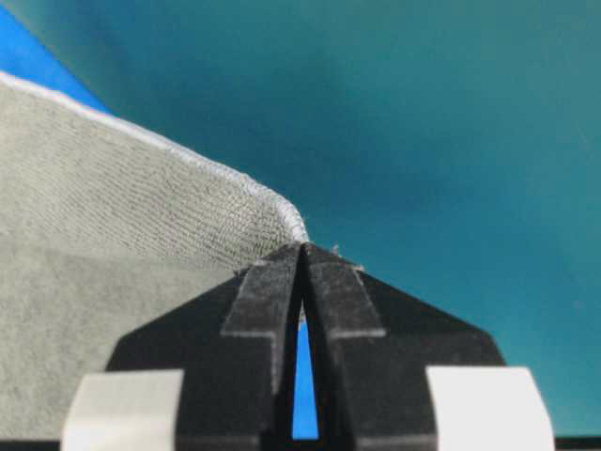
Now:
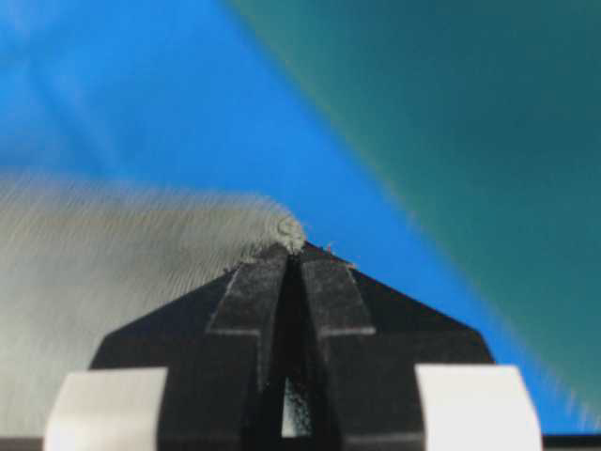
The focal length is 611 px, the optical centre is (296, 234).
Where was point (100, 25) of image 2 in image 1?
out of view
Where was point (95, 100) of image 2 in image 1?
out of view
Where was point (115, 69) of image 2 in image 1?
out of view
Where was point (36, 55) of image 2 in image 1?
out of view
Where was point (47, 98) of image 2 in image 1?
out of view
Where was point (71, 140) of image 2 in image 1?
out of view
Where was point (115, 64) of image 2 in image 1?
out of view
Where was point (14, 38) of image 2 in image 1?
out of view
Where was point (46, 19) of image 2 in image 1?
out of view
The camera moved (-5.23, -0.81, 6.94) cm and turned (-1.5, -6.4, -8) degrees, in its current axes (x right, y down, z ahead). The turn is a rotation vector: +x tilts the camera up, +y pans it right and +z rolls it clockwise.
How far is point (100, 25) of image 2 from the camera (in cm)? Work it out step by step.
Match in image 1: out of view, so can't triangulate
Depth ≈ 43.9 cm
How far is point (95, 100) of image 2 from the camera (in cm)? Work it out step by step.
Match in image 1: out of view, so can't triangulate
Depth ≈ 41.7 cm
